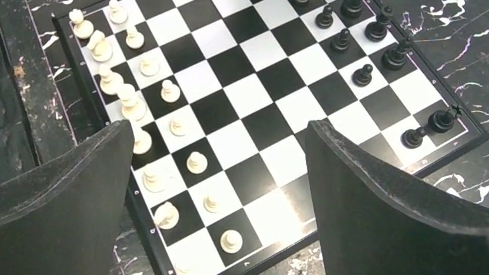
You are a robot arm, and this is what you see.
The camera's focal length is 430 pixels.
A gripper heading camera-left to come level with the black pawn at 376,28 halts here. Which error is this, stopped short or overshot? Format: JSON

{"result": "overshot"}

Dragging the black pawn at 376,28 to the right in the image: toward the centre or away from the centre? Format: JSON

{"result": "away from the centre"}

